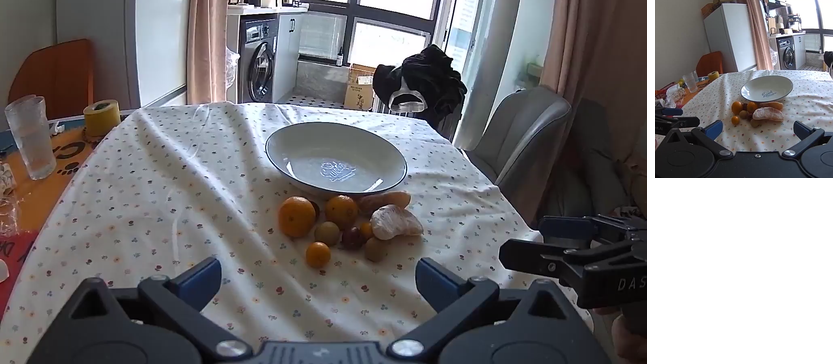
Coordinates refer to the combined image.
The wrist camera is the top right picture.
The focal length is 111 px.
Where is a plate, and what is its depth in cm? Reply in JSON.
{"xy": [790, 84], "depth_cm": 41.6}
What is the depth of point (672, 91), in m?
0.561
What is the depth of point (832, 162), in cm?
4.0
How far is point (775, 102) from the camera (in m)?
0.329
